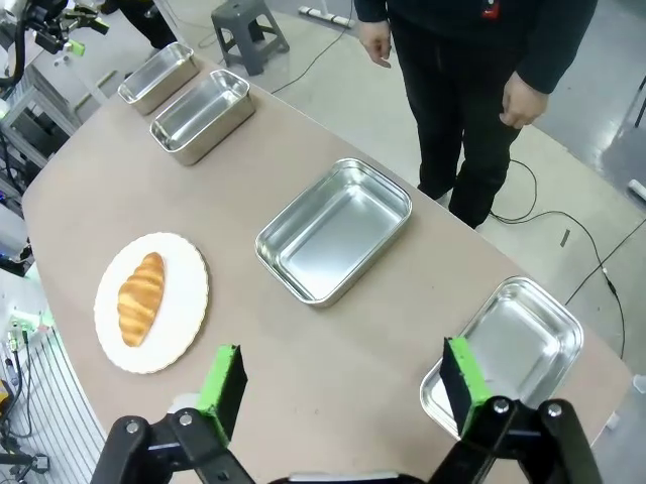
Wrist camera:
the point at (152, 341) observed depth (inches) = 18.8
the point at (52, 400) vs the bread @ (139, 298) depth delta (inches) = 6.7
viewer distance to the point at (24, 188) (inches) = 66.1
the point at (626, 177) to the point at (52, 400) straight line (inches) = 89.5
